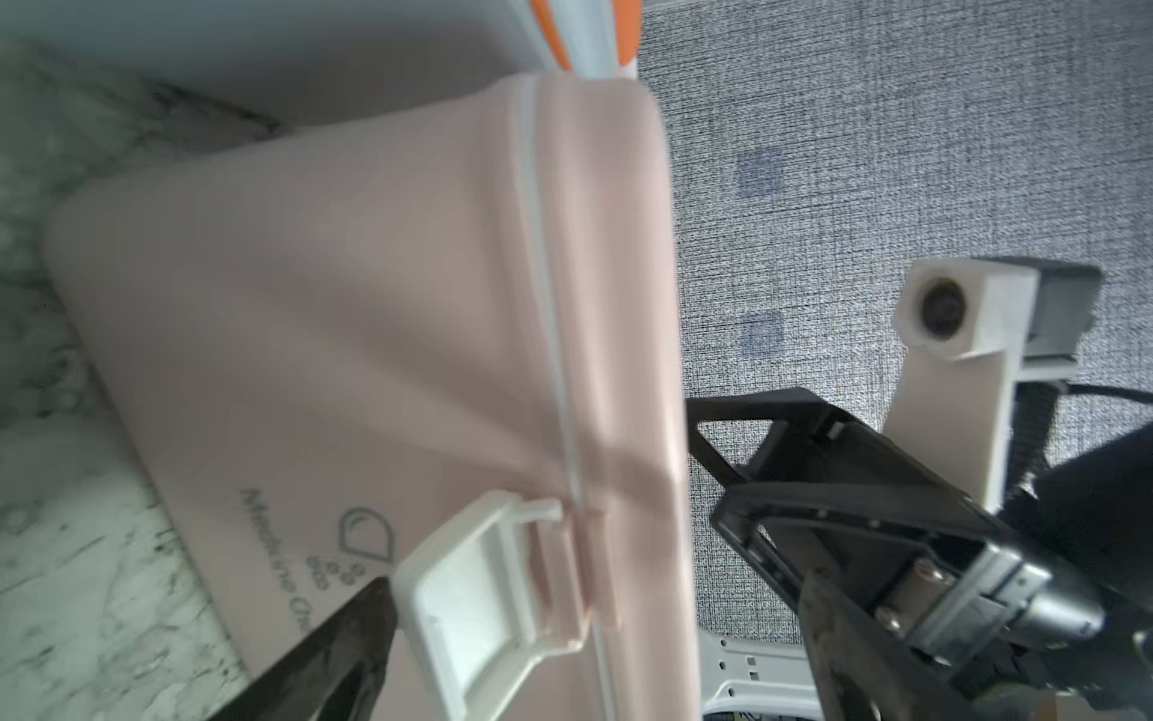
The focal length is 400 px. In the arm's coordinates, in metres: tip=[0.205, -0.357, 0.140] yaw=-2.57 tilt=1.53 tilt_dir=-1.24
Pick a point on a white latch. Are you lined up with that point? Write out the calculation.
White latch: pixel (478, 622)
Where the gripper would land if lowered straight down: (128, 628)
Offset right in the picture ~ -0.011 m (measured parallel to the ground, though from here the point appears right of the landing spot)
Offset up in the picture ~ -0.008 m
Picture right, in the arm's axes = (cos(yaw), sin(yaw)) = (cos(-2.57), sin(-2.57)) = (-0.841, -0.541)
Picture up, in the arm's axes = (-sin(yaw), cos(yaw)) = (0.541, -0.841)
Move = offset right * picture right + offset up * picture up = -0.011 * (-0.841, -0.541) + (-0.008) * (0.541, -0.841) = (0.005, 0.013) m
New position = tip + move = (0.205, -0.357) + (0.005, 0.013) = (0.210, -0.344) m
Distance to move = sqrt(0.005**2 + 0.013**2) = 0.014 m
Lined up (within 0.02 m)? 0.014 < 0.02, so yes
